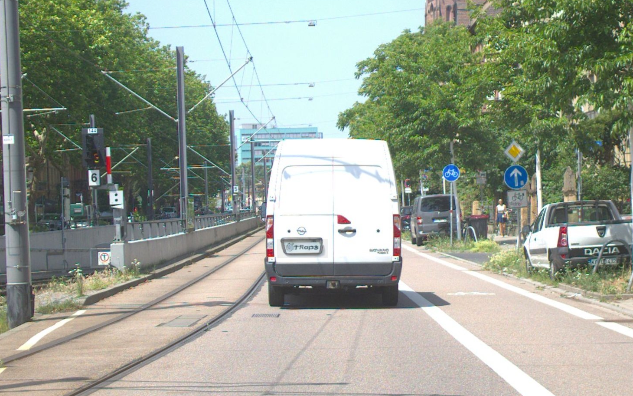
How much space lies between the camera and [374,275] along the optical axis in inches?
835

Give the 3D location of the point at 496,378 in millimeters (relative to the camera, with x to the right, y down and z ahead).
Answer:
(1582, 1577, 13043)

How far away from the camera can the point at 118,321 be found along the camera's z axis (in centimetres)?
2084

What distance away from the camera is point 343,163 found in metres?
21.3

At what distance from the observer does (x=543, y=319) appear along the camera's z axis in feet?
66.4

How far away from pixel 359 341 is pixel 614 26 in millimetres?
10068

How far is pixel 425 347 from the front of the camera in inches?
640

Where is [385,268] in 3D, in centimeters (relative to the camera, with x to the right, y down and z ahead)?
(99, 100, 2127)

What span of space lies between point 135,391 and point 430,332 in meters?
6.61

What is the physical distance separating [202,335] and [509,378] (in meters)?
5.66

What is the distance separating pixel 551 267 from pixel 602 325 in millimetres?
10379

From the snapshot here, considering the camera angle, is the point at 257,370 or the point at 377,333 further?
the point at 377,333

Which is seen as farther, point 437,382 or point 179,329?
point 179,329

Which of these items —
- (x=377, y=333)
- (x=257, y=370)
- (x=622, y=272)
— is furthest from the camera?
(x=622, y=272)

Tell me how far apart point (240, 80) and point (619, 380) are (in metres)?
38.4

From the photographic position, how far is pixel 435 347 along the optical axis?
1626 cm

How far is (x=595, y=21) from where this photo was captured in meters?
24.6

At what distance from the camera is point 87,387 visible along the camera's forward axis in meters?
12.5

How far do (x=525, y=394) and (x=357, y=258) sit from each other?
942cm

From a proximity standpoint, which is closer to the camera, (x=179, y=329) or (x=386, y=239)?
(x=179, y=329)

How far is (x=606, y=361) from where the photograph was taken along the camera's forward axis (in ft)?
48.0

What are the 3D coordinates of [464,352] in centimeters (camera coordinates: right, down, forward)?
(154, 161, 1549)

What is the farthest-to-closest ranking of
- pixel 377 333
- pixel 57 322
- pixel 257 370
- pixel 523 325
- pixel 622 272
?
pixel 622 272, pixel 57 322, pixel 523 325, pixel 377 333, pixel 257 370
